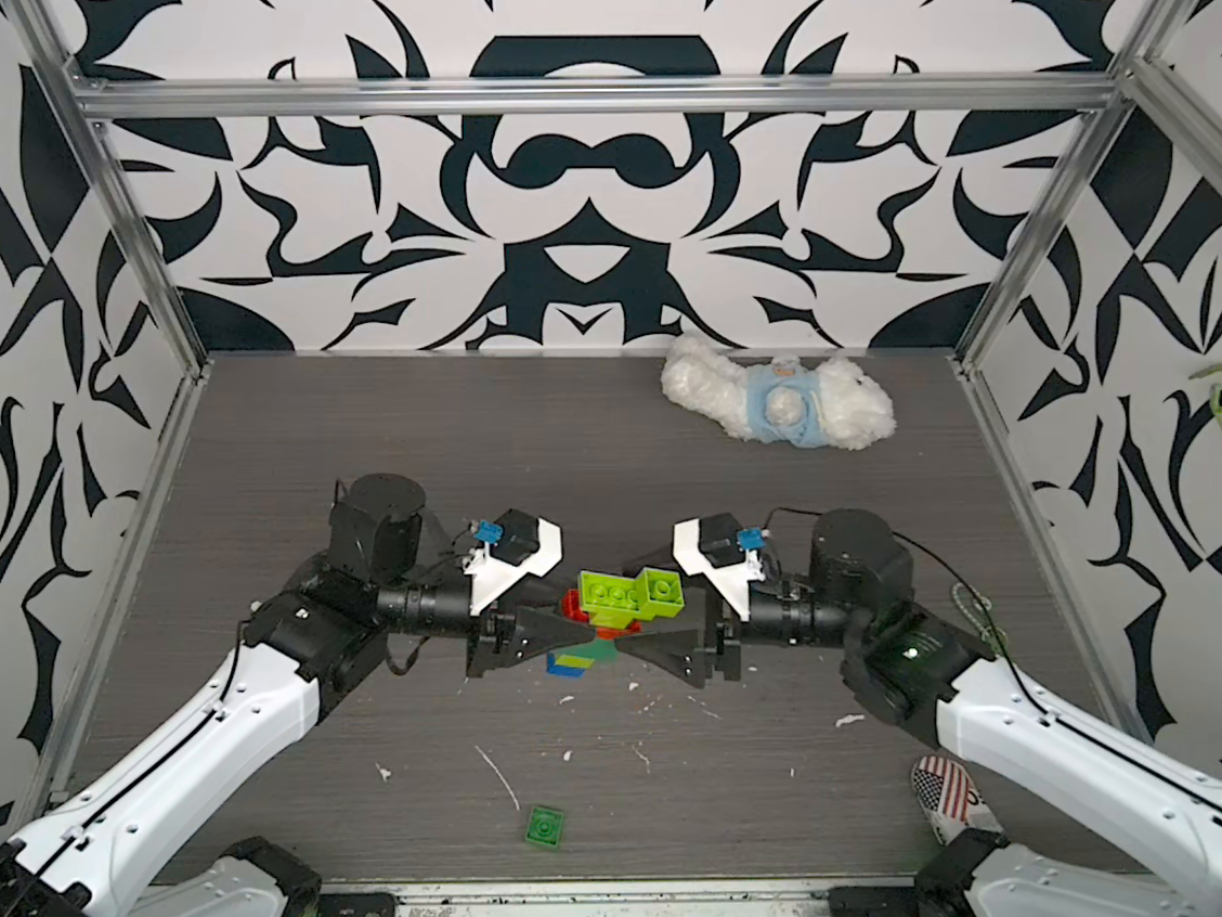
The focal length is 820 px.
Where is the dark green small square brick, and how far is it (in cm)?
(545, 825), 80.2 cm
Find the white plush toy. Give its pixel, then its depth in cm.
(782, 401), 101.2 cm
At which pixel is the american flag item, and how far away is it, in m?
(946, 793), 0.810 m
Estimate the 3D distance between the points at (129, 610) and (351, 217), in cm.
56.4
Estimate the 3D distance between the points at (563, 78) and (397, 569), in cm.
62.2
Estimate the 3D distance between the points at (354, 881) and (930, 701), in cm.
55.8
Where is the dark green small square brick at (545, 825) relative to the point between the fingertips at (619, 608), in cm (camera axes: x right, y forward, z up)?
-6.3, 10.9, -23.4
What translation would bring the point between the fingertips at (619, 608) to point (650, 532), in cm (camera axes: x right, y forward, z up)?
1.8, -7.0, 7.2
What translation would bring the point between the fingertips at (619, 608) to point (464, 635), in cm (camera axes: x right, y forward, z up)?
-12.6, -4.4, -1.2
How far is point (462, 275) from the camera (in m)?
1.171
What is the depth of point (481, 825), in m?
0.818
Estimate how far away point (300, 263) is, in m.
1.150
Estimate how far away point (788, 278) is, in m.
1.176
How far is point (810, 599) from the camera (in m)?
0.654
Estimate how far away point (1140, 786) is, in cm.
47.5
